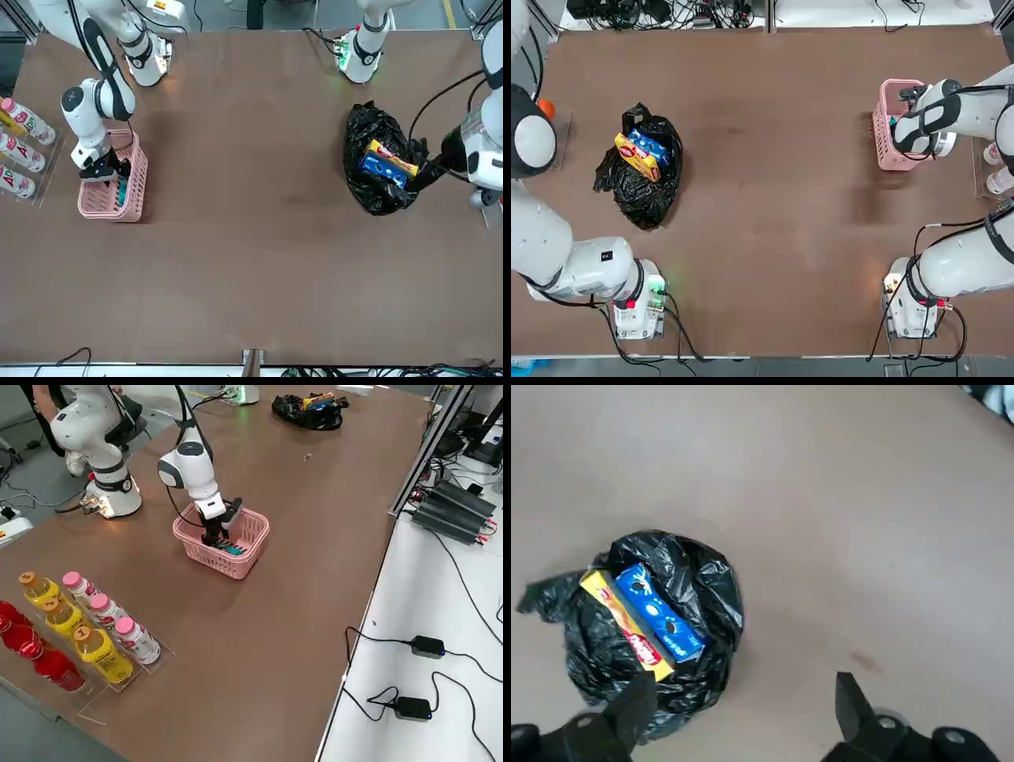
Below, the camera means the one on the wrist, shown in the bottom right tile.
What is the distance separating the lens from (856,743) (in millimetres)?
86

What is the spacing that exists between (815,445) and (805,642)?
0.355 m

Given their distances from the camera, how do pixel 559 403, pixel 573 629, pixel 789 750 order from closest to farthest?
pixel 559 403
pixel 573 629
pixel 789 750

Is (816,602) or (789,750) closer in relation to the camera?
(816,602)

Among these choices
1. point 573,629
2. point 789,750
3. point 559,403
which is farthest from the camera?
point 789,750

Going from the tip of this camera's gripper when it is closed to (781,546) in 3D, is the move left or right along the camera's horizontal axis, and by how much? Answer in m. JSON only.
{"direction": "right", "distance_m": 0.040}

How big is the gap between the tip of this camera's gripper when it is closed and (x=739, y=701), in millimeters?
499

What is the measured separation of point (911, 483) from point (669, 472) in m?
0.413

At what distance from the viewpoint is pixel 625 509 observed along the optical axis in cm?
52.3

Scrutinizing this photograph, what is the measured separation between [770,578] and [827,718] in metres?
0.317

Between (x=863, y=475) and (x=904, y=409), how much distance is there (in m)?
0.120

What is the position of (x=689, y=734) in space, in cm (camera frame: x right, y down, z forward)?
(-15.6, 32.5, 63.0)

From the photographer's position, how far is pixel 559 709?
611 millimetres

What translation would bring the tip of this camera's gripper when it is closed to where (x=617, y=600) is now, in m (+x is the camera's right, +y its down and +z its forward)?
(-0.218, -0.015, 0.315)

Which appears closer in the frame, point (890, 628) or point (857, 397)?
point (857, 397)

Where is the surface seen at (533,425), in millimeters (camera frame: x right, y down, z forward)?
(-373, -247, 491)

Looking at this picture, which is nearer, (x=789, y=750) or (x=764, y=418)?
(x=764, y=418)

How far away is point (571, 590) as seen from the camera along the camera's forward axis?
0.537 m

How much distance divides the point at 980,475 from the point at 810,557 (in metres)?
0.321

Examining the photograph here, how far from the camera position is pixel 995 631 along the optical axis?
585 mm

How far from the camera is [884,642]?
58.7 centimetres

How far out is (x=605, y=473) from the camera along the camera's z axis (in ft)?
1.671

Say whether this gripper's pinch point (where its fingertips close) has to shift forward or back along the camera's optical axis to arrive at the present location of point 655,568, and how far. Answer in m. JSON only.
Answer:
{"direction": "forward", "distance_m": 0.287}

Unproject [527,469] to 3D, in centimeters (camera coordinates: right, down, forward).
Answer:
(-39.5, -18.2, 50.6)

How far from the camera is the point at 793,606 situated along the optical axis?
568 mm

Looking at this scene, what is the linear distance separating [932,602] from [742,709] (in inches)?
16.68

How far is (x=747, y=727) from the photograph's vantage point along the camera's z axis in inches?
24.70
